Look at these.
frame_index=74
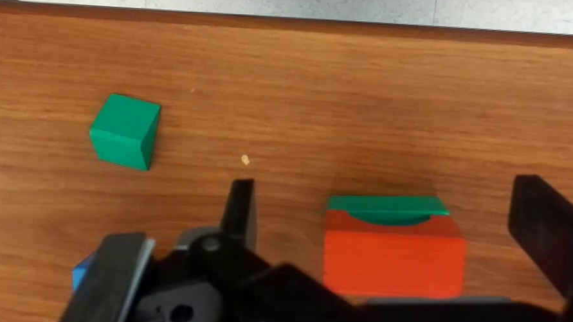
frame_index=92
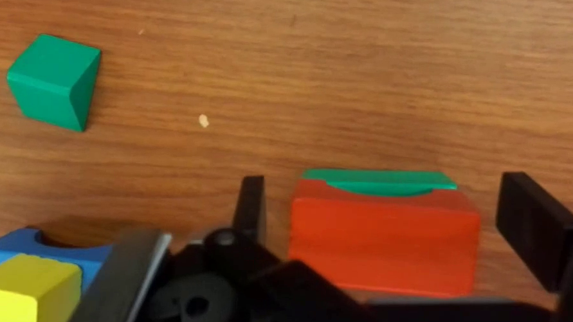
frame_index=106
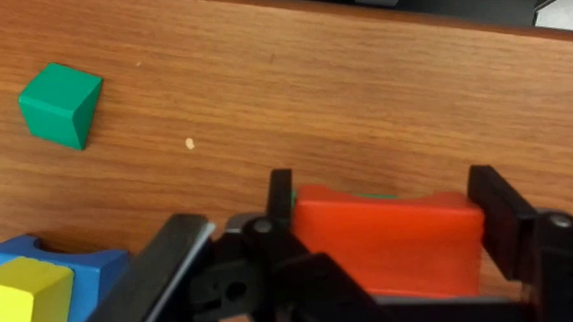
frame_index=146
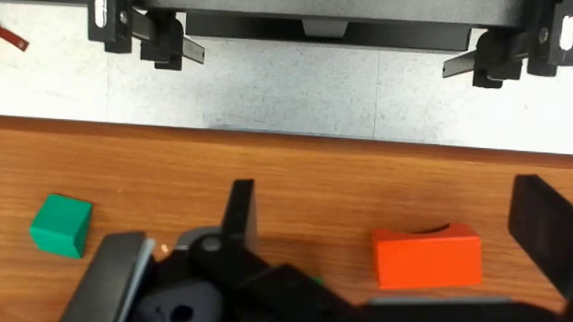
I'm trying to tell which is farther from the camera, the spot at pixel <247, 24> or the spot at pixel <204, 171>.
The spot at pixel <247, 24>.
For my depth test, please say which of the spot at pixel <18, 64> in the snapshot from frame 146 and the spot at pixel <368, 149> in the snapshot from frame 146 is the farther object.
The spot at pixel <18, 64> in the snapshot from frame 146.
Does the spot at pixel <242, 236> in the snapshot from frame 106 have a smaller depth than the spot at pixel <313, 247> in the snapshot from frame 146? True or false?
True.
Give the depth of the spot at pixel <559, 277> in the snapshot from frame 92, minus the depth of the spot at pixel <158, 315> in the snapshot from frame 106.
1.4 inches.
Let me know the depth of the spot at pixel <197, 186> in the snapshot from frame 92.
Roughly 8.9 inches.
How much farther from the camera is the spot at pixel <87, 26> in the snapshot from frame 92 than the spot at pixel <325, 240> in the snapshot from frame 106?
2.0 inches.
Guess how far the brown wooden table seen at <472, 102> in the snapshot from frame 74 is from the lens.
Roughly 9.9 inches.
